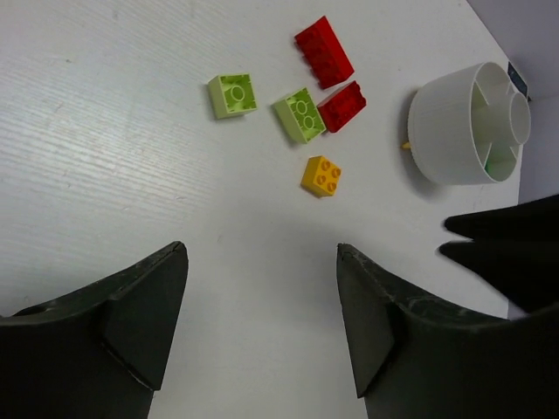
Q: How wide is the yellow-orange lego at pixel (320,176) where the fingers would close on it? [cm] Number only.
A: 3.6
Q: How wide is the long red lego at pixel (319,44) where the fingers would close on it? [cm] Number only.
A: 3.6
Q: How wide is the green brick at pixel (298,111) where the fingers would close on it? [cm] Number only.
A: 3.8
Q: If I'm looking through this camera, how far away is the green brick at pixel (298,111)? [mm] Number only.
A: 327
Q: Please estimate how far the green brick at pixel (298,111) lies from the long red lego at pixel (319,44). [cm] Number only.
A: 7.5
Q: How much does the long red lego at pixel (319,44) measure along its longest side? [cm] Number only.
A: 6.1
